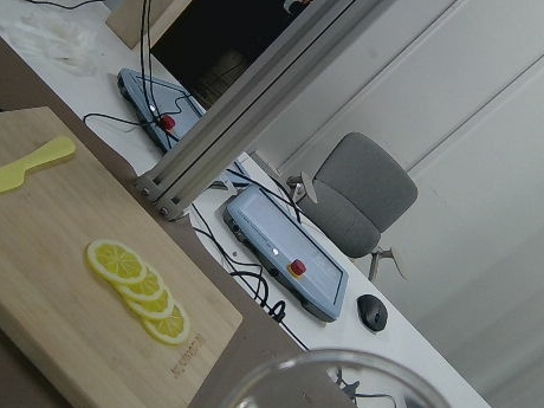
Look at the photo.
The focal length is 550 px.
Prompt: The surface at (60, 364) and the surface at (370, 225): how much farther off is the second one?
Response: Around 1851 mm deeper.

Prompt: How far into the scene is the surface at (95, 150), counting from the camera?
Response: That's 651 mm.

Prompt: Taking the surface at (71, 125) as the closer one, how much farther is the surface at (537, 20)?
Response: That's about 1552 mm.

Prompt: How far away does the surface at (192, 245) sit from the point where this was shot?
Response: 665 mm or so.

